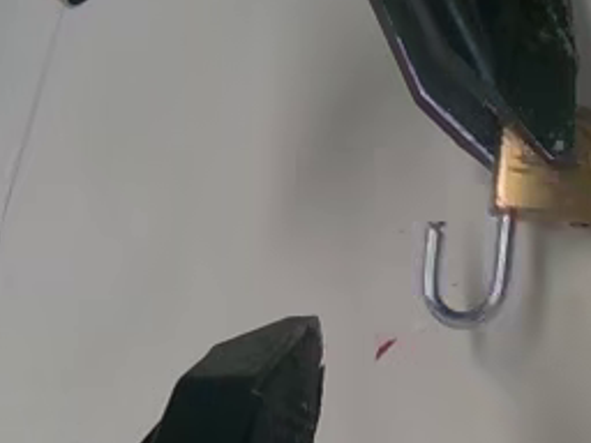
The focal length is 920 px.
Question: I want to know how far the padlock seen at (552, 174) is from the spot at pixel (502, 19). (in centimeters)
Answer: About 3.3 cm, straight-line.

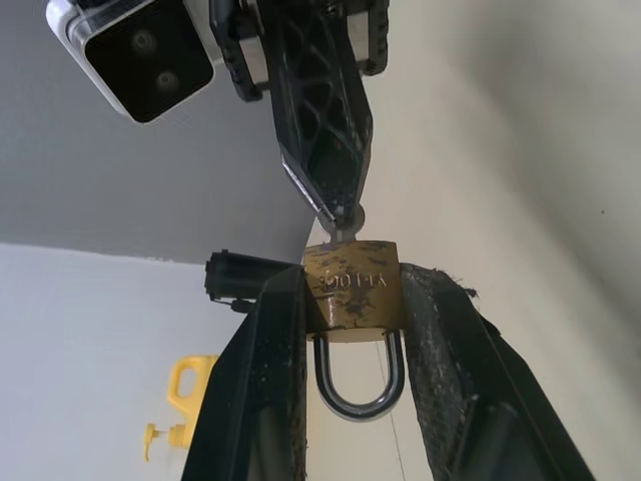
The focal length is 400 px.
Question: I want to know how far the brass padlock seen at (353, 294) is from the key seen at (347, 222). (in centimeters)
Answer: About 2.3 cm, straight-line.

